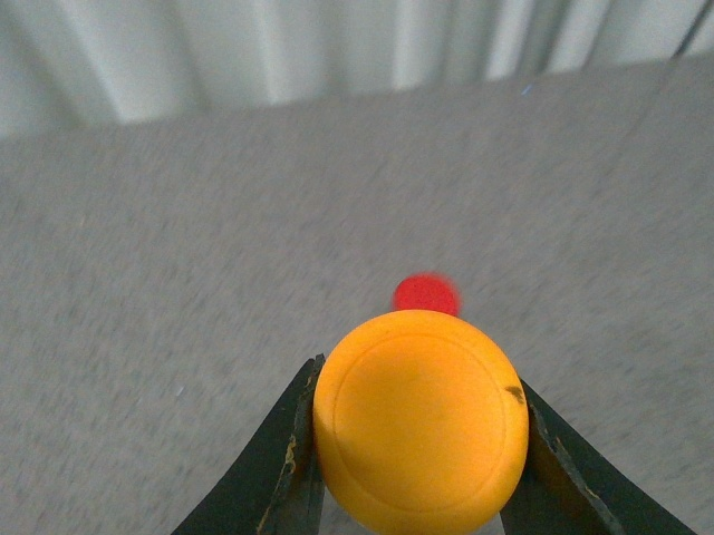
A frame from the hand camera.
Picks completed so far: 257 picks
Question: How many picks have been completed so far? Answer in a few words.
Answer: 257 picks

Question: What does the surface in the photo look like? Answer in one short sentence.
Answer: It is a flat, speckled grey surface.

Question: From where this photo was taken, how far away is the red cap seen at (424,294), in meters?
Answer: Roughly 0.248m

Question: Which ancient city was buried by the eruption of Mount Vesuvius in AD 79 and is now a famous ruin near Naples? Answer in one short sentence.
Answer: The city was Pompeii.

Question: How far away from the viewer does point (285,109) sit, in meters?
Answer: Roughly 0.489m

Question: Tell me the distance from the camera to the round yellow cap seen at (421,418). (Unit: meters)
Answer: Roughly 0.077m

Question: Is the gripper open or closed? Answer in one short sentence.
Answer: The gripper is closed on an object it is holding.

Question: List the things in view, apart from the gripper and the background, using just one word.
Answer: Discs

